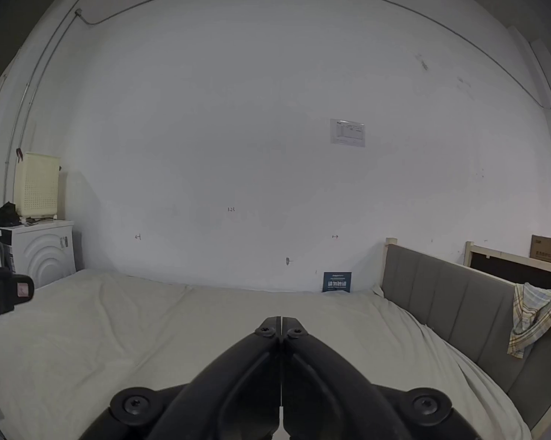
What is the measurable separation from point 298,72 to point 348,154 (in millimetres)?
637

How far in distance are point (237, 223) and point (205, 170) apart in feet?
1.208

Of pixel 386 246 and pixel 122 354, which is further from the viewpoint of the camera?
pixel 386 246

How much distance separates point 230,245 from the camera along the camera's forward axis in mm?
1194

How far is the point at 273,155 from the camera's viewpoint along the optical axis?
3.868ft

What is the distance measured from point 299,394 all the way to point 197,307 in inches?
36.74

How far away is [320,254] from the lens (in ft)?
3.936

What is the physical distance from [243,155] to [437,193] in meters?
1.335

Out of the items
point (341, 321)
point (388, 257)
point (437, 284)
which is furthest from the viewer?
point (388, 257)

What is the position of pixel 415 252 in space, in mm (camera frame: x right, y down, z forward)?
(651, 144, 832)

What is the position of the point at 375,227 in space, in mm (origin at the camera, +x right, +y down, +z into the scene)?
(611, 44, 1195)

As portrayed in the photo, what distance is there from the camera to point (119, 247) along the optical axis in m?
1.195

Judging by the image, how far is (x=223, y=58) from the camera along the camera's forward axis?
1.141 m

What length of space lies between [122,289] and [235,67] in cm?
150.8

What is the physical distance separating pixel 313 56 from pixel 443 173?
1226 millimetres

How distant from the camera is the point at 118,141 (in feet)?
3.837

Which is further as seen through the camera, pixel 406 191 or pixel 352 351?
pixel 406 191

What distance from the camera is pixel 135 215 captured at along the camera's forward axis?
1.189m

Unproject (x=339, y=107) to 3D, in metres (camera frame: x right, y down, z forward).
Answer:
(0.398, -0.715, 1.166)

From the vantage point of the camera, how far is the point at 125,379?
1.167 ft

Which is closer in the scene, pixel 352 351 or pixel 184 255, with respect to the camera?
pixel 352 351

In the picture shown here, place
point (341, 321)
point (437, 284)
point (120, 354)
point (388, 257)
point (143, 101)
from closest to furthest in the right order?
point (120, 354)
point (437, 284)
point (341, 321)
point (388, 257)
point (143, 101)

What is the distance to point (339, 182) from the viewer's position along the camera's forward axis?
118.6 centimetres
